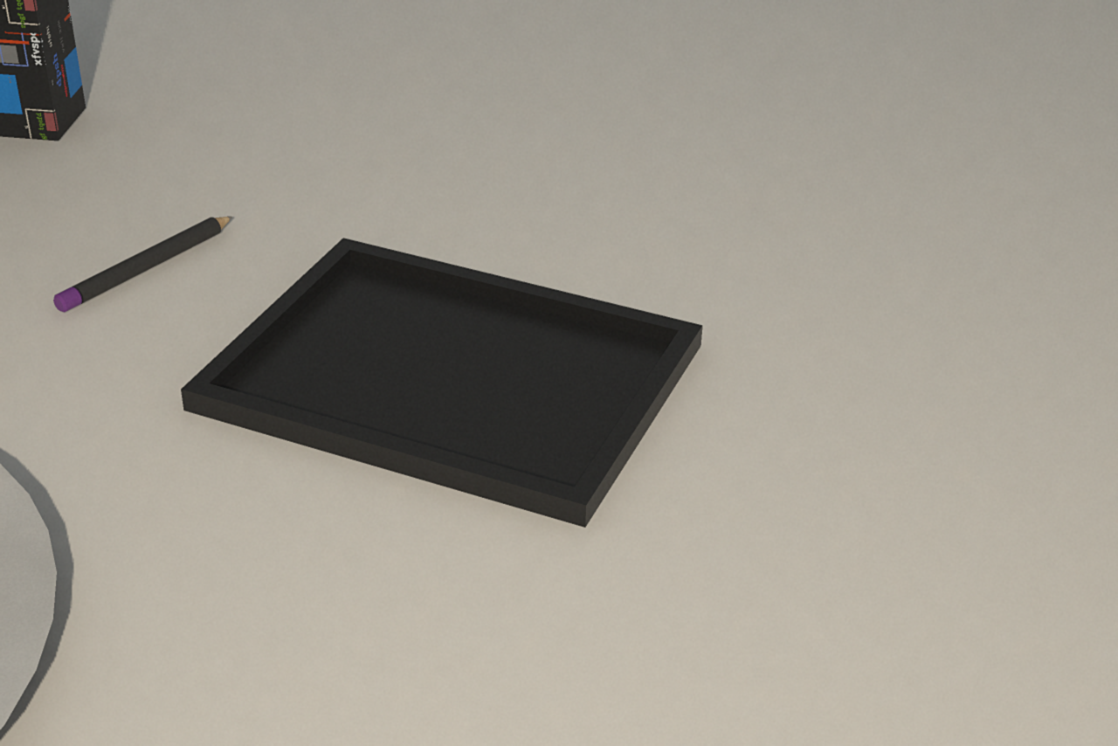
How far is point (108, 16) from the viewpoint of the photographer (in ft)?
3.035

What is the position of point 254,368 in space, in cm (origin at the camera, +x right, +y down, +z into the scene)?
(-12.0, -0.2, 63.6)

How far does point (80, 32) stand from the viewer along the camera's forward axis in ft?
2.970

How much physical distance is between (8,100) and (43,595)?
0.359 meters

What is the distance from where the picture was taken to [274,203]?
0.750 metres

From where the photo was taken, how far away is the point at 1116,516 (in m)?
0.576

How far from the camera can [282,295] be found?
2.186 feet

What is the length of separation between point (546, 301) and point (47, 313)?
20.8cm

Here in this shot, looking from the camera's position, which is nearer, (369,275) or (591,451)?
(591,451)

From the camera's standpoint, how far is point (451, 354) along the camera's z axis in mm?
646

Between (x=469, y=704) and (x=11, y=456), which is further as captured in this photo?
(x=11, y=456)

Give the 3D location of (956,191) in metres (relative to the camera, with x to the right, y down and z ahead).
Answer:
(0.191, -0.087, 0.773)

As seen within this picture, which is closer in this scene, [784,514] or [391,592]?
[391,592]

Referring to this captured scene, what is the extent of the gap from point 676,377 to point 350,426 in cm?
13.1

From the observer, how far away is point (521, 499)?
57.0 cm

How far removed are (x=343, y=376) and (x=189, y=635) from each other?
0.475 feet

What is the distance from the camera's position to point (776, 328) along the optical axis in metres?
0.672
